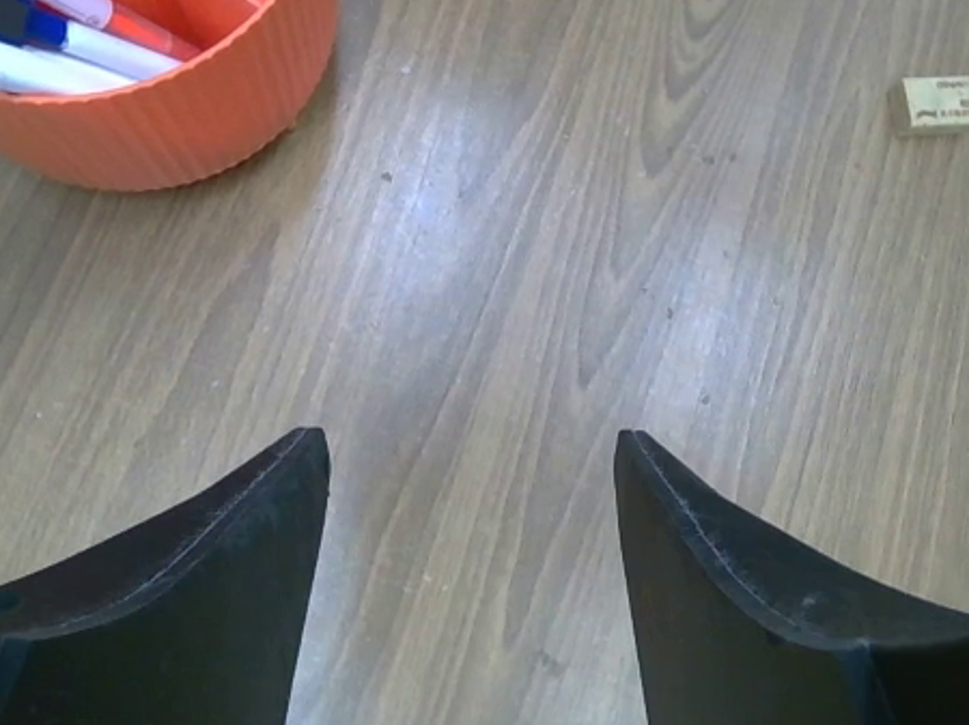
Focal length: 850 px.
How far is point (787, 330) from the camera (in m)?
0.34
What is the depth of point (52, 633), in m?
0.06
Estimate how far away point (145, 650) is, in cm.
7.6
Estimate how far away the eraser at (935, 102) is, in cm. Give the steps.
True span ≈ 2.4 cm
Edges: (934, 79), (937, 135)
Apparent span = √((937 − 934)² + (135 − 79)²) = 56 px
Distance from the camera = focal length × true span / apparent span = 850 × 2.4 / 56 = 36.4 cm
